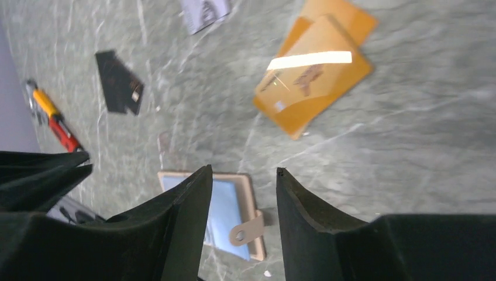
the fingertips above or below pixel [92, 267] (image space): above
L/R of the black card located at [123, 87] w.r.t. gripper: left
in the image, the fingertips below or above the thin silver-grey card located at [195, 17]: below
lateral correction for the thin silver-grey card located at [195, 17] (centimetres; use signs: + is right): -5
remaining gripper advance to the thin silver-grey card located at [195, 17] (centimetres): 17
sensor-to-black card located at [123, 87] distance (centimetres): 36
